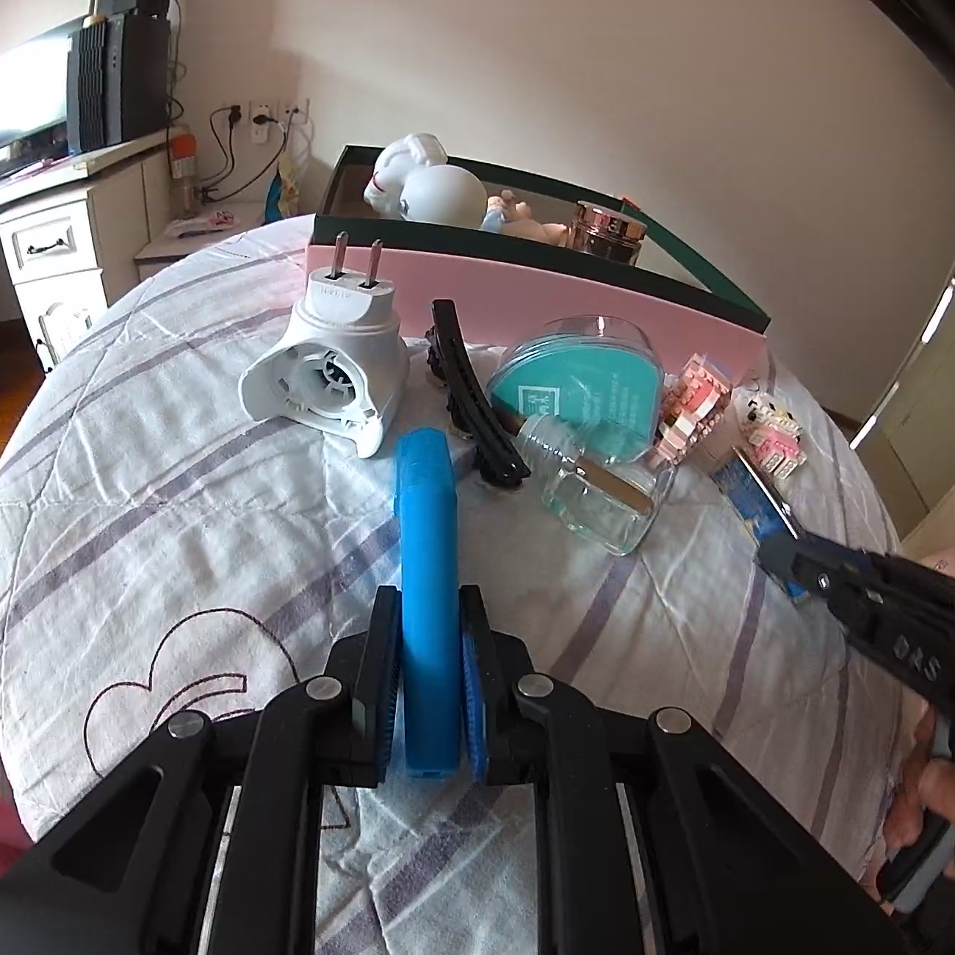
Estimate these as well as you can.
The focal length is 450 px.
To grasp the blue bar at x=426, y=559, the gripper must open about 13 millimeters.
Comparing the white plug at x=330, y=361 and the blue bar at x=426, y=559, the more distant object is the white plug.
